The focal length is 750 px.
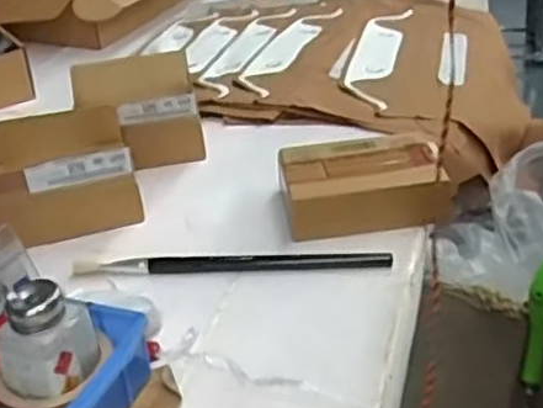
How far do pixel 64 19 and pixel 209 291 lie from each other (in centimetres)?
70.2

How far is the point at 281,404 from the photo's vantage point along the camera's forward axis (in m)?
0.571

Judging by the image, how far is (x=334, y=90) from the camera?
100.7 cm

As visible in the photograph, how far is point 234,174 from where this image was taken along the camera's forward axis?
0.894 meters

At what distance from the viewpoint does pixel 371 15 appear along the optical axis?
123.2 cm

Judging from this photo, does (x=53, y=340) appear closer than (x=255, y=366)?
Yes

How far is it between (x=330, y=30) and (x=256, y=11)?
18.0 centimetres

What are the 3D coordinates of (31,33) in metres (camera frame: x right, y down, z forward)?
(-0.392, -0.277, 1.215)

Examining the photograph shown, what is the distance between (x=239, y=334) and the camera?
2.123ft

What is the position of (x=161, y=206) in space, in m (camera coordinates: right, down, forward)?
(-0.121, 0.003, 0.835)

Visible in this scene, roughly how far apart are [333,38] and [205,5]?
1.110 feet

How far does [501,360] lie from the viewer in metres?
0.785

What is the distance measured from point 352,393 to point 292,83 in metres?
0.548

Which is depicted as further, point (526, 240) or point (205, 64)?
point (205, 64)

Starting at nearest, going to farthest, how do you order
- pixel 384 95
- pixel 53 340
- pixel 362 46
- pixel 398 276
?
1. pixel 53 340
2. pixel 398 276
3. pixel 384 95
4. pixel 362 46

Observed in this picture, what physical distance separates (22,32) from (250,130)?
0.484m

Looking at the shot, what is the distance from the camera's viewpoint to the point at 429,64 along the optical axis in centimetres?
105.7

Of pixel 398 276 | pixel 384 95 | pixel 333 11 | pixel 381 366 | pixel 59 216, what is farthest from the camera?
pixel 333 11

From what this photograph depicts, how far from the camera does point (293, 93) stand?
100.8cm

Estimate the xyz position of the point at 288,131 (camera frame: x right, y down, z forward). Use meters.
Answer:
(0.022, -0.092, 0.955)

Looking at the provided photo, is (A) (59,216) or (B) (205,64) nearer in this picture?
(A) (59,216)

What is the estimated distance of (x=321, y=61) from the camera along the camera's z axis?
3.524 feet

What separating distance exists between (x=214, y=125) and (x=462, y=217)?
0.365 meters
